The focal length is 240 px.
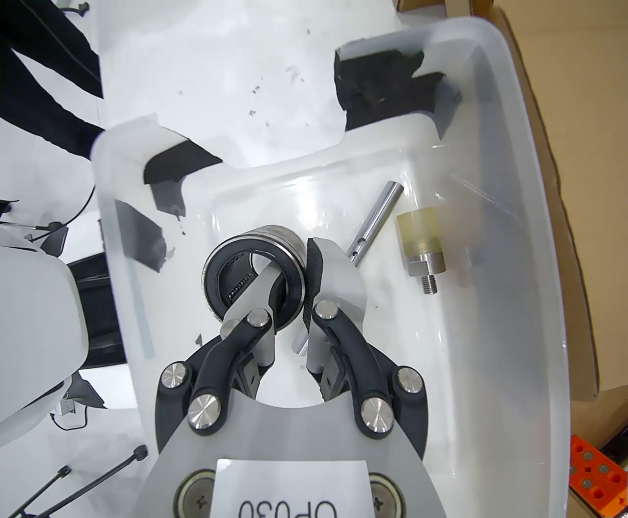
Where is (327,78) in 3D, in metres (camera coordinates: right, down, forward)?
(0.022, -0.148, 0.191)

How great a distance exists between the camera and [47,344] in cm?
23.4

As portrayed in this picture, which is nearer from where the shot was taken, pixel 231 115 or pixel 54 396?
pixel 231 115

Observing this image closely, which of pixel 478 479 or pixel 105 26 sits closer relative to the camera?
pixel 478 479

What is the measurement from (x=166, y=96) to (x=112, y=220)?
0.172 m

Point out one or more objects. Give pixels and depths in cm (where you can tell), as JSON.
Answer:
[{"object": "bin", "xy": [496, 147], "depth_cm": 9.5}, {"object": "bearing", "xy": [221, 281]}, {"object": "rod", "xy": [374, 223], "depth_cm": 18.0}]

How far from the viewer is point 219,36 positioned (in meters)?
0.210

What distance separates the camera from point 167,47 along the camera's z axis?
0.726 ft

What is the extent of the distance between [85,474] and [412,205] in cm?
199.0

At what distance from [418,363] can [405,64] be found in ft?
0.637

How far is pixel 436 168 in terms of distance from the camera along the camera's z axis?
6.68 inches

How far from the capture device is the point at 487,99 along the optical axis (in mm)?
91

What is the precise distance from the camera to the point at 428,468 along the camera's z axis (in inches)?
7.07

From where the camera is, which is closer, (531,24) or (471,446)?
(531,24)

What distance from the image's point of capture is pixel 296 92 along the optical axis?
196mm

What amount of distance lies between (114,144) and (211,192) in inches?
3.73

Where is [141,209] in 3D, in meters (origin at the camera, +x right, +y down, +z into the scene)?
(-0.095, -0.027, 0.139)

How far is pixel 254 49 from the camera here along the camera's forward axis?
20.3 centimetres
